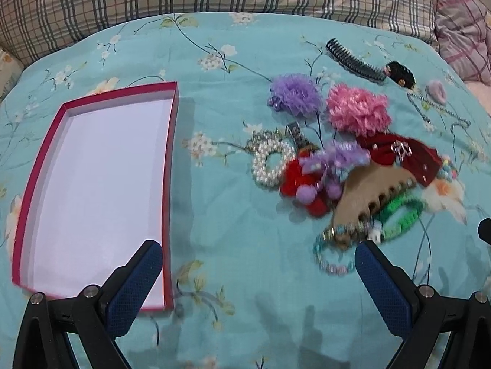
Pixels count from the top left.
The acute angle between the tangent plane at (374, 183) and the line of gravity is 77°.
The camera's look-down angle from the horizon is 58°.
